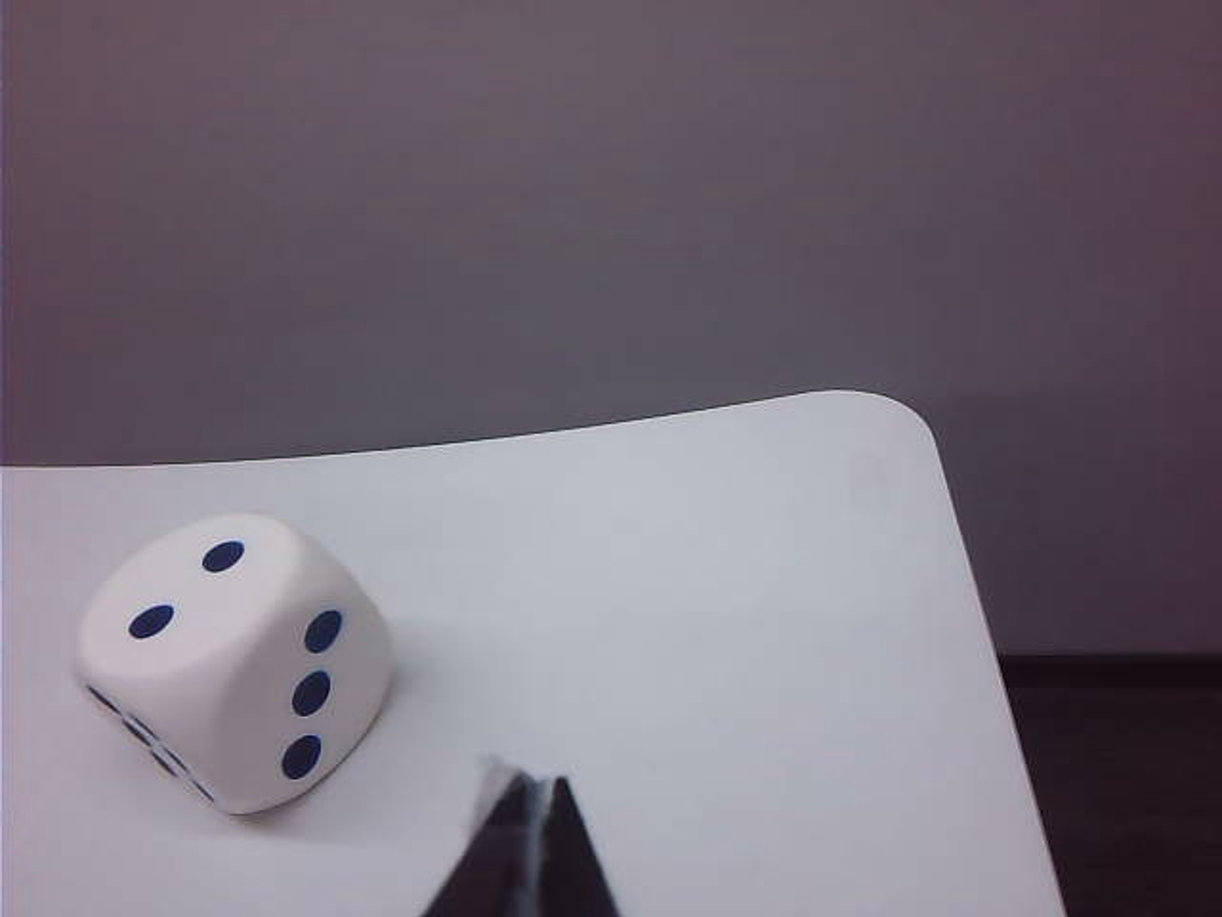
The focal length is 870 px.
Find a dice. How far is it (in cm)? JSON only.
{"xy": [233, 658], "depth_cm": 28.9}
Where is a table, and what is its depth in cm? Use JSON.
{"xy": [764, 629], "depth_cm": 35.9}
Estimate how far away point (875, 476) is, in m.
0.416
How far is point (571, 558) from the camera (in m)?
0.410
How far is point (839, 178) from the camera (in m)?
0.732
